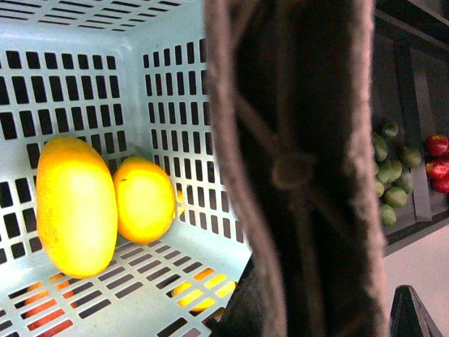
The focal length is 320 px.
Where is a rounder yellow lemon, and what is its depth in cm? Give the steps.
Pixel: (145, 200)
Endpoints: (140, 157), (150, 241)
Size in pixels = sqrt((150 - 140)^2 + (241 - 157)^2) = 85 px
Real size: about 8.3 cm
Distance = focal length * real size / size in pixels = 320 * 8.3 / 85 = 31.2 cm
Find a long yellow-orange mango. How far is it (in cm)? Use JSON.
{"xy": [74, 206], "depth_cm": 25.2}
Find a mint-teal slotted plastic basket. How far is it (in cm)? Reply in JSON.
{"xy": [161, 305], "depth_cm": 25.7}
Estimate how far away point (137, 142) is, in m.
0.340
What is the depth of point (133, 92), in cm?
32.7
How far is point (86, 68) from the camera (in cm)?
30.2
